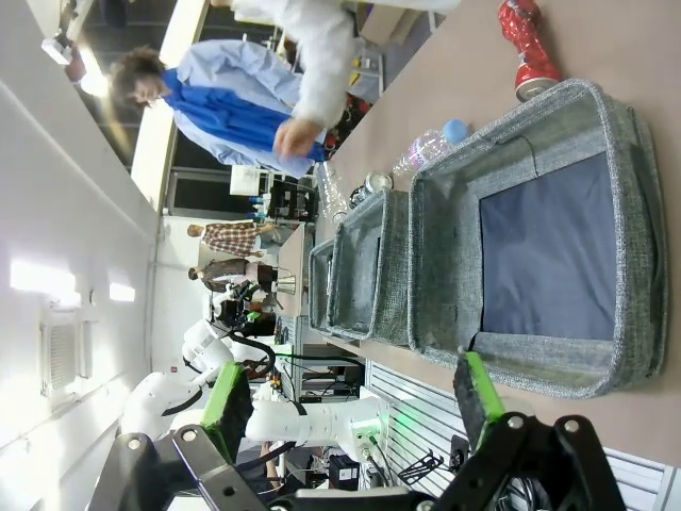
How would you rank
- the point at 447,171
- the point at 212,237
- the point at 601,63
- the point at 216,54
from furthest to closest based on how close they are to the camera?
1. the point at 212,237
2. the point at 216,54
3. the point at 447,171
4. the point at 601,63

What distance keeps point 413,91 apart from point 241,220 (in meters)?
4.89

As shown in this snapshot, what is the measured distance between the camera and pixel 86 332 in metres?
3.00

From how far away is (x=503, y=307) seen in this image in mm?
397

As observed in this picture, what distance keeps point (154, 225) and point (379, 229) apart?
5.66 m

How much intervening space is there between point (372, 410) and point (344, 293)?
433mm

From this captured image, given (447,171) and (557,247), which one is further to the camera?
(447,171)

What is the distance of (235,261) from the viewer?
5.46 m

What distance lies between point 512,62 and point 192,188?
19.150 feet

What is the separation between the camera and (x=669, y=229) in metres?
0.21

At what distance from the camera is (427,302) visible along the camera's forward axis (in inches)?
17.99

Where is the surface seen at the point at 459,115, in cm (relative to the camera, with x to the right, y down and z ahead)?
(17.3, -21.7, 51.9)

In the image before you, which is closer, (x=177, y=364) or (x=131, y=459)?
(x=131, y=459)

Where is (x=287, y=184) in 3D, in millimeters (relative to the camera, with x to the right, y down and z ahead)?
(-681, -1004, 4829)

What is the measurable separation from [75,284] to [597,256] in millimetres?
3586

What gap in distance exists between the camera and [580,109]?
251 millimetres

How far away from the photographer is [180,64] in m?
1.24

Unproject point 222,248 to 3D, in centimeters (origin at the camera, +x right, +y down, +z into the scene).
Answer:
(-168.0, -20.7, 530.2)

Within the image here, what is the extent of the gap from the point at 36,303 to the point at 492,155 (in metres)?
2.90

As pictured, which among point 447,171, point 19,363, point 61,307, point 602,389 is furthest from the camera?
point 61,307

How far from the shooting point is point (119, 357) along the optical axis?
4.00 m

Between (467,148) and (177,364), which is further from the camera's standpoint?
(177,364)

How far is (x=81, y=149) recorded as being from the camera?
8.899 ft
